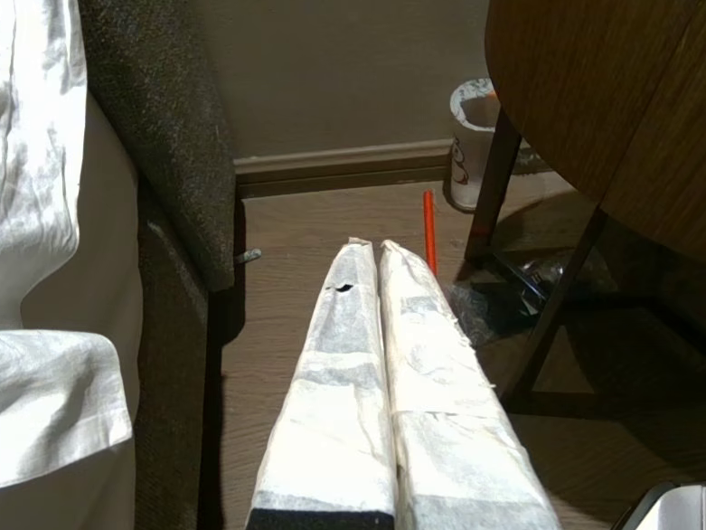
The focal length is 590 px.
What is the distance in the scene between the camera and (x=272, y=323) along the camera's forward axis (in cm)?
84.6

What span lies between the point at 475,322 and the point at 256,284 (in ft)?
1.073

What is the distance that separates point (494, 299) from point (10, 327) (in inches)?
26.93

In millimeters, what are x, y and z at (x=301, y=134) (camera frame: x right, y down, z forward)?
(-79, -195, 885)

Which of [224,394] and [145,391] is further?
[224,394]

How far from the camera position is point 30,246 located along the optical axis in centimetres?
25.7

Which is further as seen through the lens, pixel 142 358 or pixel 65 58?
pixel 142 358

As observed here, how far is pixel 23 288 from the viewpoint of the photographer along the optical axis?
0.875 feet

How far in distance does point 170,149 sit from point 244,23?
0.925 ft

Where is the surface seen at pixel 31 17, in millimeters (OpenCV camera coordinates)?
(-168, -129, 299)

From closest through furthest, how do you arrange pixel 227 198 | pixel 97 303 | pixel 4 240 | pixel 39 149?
pixel 4 240
pixel 39 149
pixel 97 303
pixel 227 198

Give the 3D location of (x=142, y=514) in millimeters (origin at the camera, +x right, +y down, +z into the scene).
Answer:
(-168, 199, 448)

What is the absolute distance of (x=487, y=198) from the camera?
2.479ft

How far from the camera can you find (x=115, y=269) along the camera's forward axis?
1.426ft

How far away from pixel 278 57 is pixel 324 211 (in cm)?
26.8

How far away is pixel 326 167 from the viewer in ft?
3.076

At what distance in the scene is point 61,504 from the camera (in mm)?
293

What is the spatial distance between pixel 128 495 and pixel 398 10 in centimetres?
61.5

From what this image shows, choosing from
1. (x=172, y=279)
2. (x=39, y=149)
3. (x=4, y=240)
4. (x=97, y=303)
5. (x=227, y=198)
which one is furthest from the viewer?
(x=227, y=198)

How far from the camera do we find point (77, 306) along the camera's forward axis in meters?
0.365

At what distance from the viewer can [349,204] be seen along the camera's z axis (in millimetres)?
964

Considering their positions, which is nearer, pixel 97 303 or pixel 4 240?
pixel 4 240

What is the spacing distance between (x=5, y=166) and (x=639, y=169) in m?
0.324
